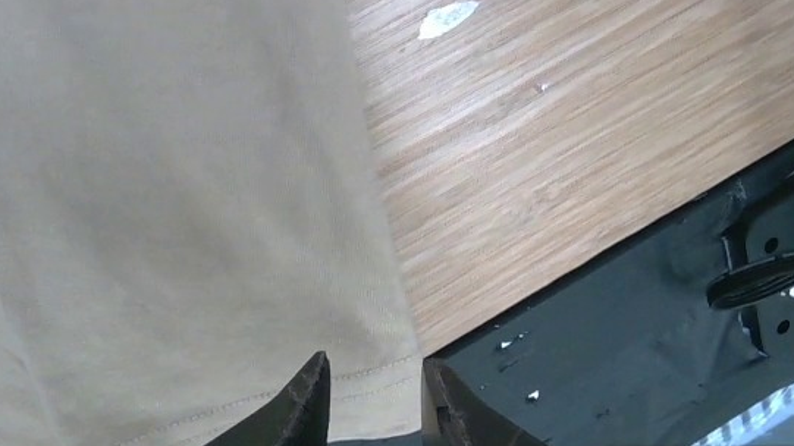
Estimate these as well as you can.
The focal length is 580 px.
Operator: Camera view: the tan cloth at (153, 223) left or right of the gripper?
Robot: Left
Operator: Quick one: depth of the tan cloth at (153, 223) (metres)?
Robot: 0.159 m
